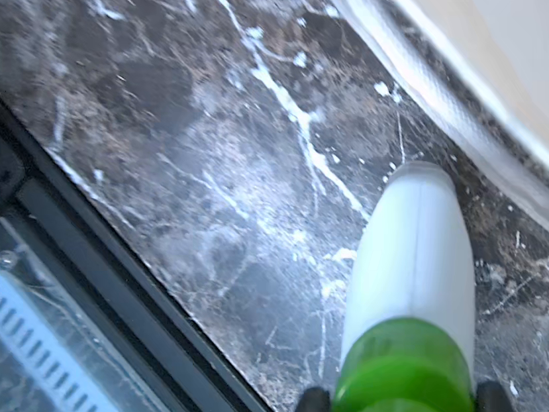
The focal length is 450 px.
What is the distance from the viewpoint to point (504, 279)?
0.933 ft

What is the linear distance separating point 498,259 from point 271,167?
0.17m

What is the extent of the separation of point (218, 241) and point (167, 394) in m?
0.12

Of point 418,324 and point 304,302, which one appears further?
point 304,302

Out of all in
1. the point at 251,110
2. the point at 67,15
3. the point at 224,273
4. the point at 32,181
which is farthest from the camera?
the point at 32,181

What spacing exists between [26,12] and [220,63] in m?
0.16

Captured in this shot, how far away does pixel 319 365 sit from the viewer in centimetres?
34.5

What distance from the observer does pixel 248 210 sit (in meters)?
0.35

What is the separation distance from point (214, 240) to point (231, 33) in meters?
0.14

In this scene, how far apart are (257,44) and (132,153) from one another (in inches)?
4.93

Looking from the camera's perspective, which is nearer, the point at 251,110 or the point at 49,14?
the point at 251,110

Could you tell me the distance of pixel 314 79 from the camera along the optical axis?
1.048 feet

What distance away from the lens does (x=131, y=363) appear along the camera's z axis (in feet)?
1.33

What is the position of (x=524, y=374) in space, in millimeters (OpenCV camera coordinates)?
(173, 111, 287)

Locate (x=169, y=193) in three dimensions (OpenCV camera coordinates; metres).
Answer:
(-0.073, -0.011, 0.374)

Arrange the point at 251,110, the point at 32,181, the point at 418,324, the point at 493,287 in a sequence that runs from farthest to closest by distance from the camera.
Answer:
the point at 32,181 > the point at 251,110 > the point at 493,287 > the point at 418,324

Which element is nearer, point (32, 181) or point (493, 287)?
point (493, 287)

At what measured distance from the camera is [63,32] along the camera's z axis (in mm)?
392

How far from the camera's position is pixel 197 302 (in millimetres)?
377

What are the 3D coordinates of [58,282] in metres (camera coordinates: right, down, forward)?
(-0.158, 0.052, 0.419)

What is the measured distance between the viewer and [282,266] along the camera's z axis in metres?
0.35

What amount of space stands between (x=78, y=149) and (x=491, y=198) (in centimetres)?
31.7

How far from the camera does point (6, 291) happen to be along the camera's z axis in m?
0.44
